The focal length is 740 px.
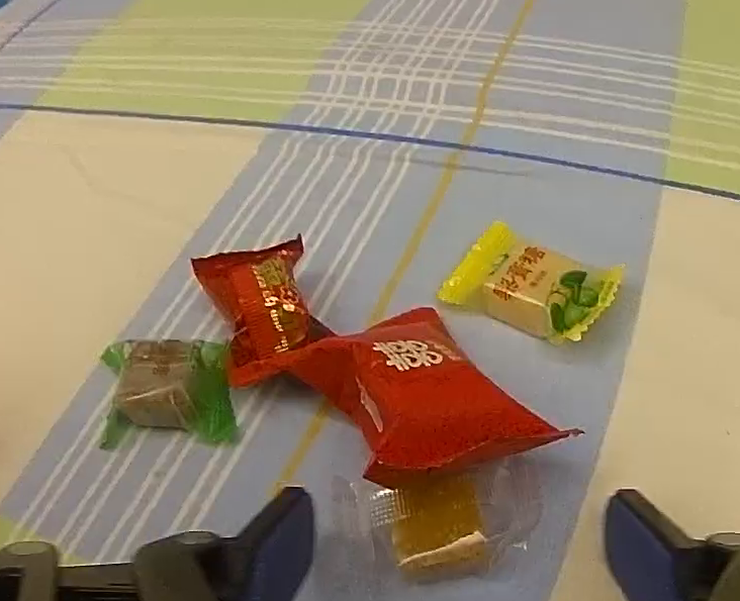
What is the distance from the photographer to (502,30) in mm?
314

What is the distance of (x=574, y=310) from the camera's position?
0.196 metres

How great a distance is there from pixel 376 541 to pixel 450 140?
150 mm

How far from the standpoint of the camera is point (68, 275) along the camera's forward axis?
0.256 m

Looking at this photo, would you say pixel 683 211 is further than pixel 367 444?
Yes

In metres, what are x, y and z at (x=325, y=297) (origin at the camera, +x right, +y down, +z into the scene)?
(-0.013, -0.001, 0.227)

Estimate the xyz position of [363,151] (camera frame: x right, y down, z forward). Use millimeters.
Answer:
(-3, -54, 271)

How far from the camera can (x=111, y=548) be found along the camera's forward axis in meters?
0.181

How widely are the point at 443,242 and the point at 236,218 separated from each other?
0.073 m

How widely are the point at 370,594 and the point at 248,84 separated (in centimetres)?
22.7

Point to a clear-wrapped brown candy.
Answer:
[436, 524]

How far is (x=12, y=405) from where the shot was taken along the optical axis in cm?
22.0

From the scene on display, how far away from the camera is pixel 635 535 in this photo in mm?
113

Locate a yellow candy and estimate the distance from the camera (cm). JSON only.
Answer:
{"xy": [532, 297], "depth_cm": 19.8}

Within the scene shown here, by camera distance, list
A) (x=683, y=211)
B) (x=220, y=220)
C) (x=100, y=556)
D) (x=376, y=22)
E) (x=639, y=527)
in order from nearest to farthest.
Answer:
(x=639, y=527) → (x=100, y=556) → (x=683, y=211) → (x=220, y=220) → (x=376, y=22)

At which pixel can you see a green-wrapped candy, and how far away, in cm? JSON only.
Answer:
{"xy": [168, 398], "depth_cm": 19.6}

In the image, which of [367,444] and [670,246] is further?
[670,246]

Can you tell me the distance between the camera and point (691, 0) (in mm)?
317

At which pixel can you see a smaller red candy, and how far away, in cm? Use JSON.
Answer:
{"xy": [259, 307], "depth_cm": 20.6}

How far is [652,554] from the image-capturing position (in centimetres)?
10.3

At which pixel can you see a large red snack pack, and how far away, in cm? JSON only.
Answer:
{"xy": [436, 398], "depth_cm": 16.2}

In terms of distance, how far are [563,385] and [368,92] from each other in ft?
0.516
